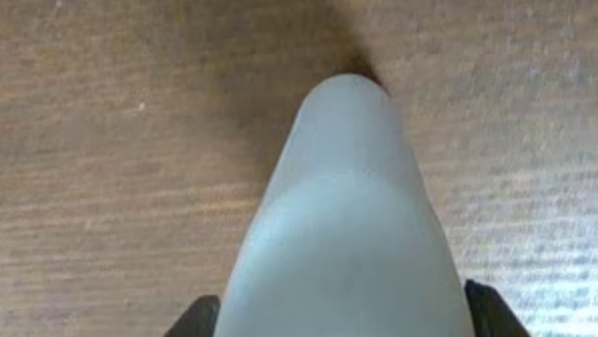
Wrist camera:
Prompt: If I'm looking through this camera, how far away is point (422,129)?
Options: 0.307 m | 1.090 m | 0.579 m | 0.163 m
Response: 0.163 m

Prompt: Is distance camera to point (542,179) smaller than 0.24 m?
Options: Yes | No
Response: Yes

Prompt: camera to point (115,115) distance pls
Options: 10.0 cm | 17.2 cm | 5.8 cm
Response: 17.2 cm

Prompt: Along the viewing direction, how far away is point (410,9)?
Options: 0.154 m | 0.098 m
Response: 0.154 m

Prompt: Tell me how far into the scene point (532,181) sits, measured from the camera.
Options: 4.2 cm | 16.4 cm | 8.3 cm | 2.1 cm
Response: 16.4 cm

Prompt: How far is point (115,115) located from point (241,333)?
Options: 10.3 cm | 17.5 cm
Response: 10.3 cm

